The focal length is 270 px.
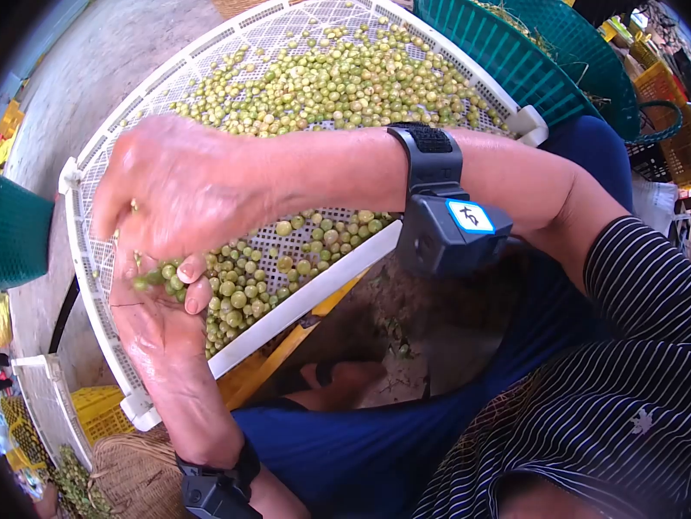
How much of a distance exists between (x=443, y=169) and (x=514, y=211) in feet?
0.22

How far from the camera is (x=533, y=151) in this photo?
14.0 centimetres

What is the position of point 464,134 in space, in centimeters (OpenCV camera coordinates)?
(7.4, -8.1, 14.4)

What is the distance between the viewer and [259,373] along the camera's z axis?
0.33m

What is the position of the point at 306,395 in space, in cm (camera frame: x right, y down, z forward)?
(-6.3, 20.6, 36.7)

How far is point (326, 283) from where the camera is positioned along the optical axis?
29.1cm

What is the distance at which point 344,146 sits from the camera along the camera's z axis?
0.12 metres

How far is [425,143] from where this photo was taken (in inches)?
4.89

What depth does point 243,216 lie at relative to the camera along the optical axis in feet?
0.39

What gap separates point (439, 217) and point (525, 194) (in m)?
0.09

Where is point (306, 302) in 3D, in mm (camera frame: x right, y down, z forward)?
(-43, 47, 288)

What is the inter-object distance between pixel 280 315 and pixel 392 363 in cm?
42.9

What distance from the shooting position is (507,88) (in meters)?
0.32

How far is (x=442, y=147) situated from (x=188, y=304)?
0.20 m

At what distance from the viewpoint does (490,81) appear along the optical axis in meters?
0.32

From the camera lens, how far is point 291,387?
0.60 meters
